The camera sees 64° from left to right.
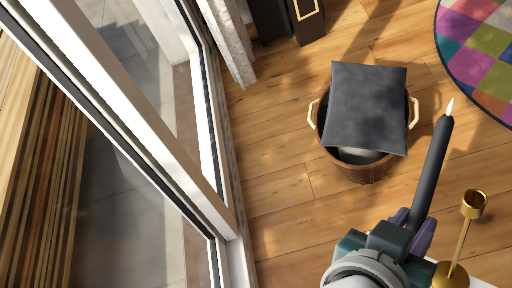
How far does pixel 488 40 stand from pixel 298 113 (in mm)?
911

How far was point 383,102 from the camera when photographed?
1404 millimetres

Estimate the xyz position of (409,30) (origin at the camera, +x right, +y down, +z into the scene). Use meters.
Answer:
(0.760, -0.562, 2.011)

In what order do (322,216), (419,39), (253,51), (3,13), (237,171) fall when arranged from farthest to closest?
(253,51), (419,39), (237,171), (322,216), (3,13)

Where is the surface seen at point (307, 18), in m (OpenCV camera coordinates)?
(0.257, -0.627, 2.029)

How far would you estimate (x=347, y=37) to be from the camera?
2103 millimetres

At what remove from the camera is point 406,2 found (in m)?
2.131

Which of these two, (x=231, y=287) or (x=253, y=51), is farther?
(x=253, y=51)

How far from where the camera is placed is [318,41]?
7.042 feet

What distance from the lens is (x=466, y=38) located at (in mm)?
1871

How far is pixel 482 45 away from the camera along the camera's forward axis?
1.823m

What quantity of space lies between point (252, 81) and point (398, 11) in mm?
844

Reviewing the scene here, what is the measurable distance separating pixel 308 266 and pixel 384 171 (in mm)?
447

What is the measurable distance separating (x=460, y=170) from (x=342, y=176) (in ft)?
1.434

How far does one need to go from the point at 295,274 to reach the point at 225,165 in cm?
51.4

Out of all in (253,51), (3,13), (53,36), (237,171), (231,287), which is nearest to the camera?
(3,13)

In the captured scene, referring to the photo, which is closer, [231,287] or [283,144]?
[231,287]

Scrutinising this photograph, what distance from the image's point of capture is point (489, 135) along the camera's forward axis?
1577 millimetres

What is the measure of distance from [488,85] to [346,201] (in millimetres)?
784

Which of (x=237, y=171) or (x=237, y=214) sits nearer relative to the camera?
(x=237, y=214)

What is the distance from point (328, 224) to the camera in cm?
155.1

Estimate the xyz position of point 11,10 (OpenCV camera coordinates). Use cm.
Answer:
(-41.3, -22.6, 68.6)

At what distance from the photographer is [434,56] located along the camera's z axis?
187.4cm
